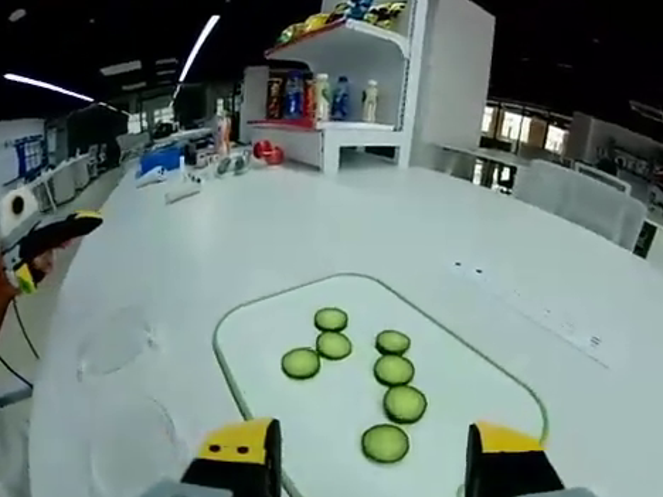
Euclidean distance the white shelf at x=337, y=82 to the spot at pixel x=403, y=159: 18.5 inches
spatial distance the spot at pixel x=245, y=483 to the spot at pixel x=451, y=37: 126.5 inches
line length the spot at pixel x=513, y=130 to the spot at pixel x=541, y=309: 242.2 inches
